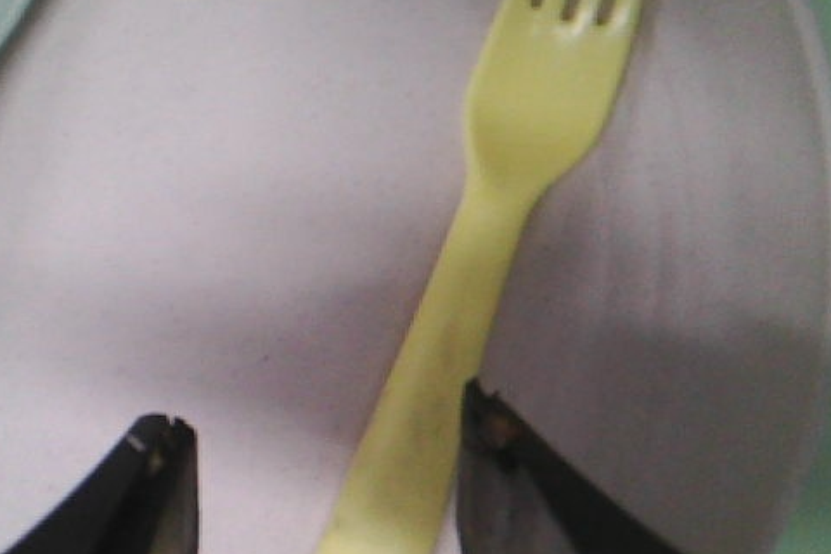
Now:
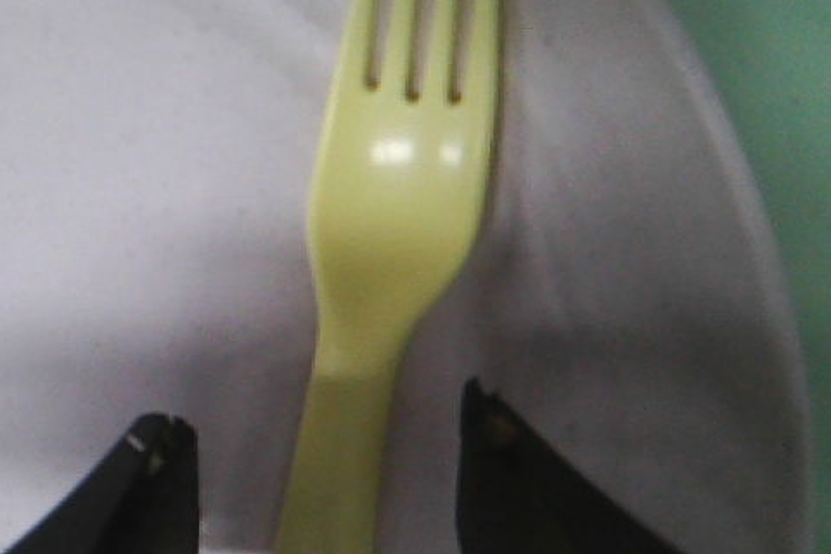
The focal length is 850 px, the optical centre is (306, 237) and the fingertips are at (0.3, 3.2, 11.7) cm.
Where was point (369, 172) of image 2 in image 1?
[521, 71]
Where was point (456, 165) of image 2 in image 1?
[592, 72]
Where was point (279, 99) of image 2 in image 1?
[457, 9]
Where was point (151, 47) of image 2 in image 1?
out of view
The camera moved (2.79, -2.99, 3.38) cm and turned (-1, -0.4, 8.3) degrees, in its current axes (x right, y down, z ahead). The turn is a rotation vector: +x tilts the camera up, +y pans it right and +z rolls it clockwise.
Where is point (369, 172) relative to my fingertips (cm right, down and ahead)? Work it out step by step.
In image 1: (521, 71)
Lens distortion: small
Without the rotation = (521, 71) rotated by (1, 0.4, -8.3) degrees = (501, 25)
Disparity in y = 25 - 172 = -147 px
Pixels from centre = 25 - 237 = -212 px
Depth = (focal length × move down - pixels from centre × move ahead) / disparity = (850 × (-2.99) - (-212) × 3.38) / (-147) = (-2541.5 - (-716.56)) / (-147) = -1824.94 / (-147) = 12.4 cm
Right of the camera = (x - centre x) × depth / focal length = (369 - 306) × 12.4 / 850 = 0.9 cm
Down from the camera = (y - centre y) × depth / focal length = (172 - 237) × 12.4 / 850 = -0.9 cm
Offset = (right, down, depth) - fingertips = (0.9, -0.9, 12.4) - (0.3, 3.2, 11.7) = (0.6, -4.1, 0.7) cm
Between the fingers? no
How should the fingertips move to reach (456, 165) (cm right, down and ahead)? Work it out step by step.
In image 1: (592, 72)
Lens distortion: small
Without the rotation = (592, 72) rotated by (1, 0.4, -8.3) degrees = (572, 16)
Disparity in y = 16 - 165 = -149 px
Pixels from centre = 16 - 237 = -221 px
Depth = (focal length × move down - pixels from centre × move ahead) / disparity = (850 × (-2.99) - (-221) × 3.38) / (-149) = (-2541.5 - (-746.98)) / (-149) = -1794.52 / (-149) = 12.0 cm
Right of the camera = (x - centre x) × depth / focal length = (456 - 306) × 12.0 / 850 = 2.1 cm
Down from the camera = (y - centre y) × depth / focal length = (165 - 237) × 12.0 / 850 = -1.0 cm
Offset = (right, down, depth) - fingertips = (2.1, -1.0, 12.0) - (0.3, 3.2, 11.7) = (1.8, -4.2, 0.3) cm
Between the fingers? no
